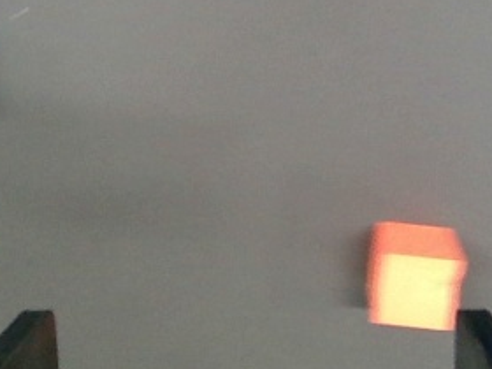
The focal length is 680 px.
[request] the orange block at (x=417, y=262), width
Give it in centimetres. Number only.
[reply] 7.5
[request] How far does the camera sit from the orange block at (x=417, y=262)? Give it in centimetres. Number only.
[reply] 55.6
